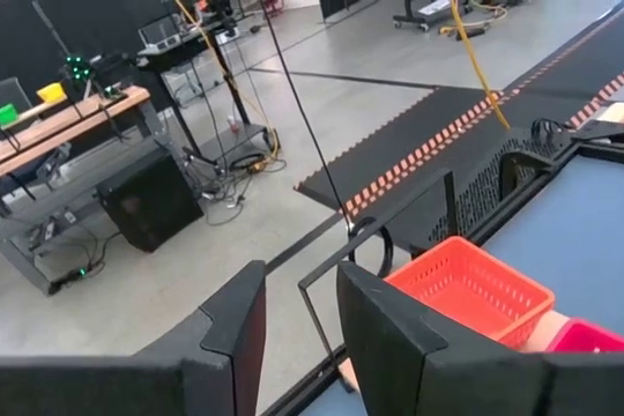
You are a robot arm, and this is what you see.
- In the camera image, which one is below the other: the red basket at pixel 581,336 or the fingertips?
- the red basket at pixel 581,336
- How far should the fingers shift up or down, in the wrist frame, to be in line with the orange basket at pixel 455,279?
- 0.153 metres down
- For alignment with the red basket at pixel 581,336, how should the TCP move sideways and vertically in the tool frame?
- 0.234 metres to the right, 0.136 metres down
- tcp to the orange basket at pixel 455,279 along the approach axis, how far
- 0.262 metres
